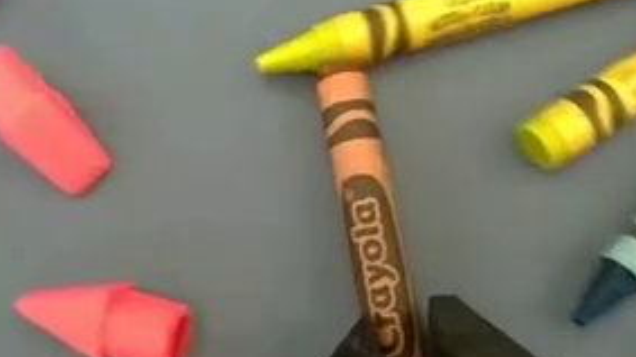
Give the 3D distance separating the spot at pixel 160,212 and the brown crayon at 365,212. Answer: 33 mm
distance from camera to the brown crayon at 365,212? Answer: 109 mm
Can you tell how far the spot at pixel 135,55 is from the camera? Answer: 123 mm
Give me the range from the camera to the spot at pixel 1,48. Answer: 113 mm
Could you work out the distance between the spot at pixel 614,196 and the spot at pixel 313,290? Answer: 50 mm
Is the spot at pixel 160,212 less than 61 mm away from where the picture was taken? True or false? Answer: false
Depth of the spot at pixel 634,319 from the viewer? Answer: 111 mm
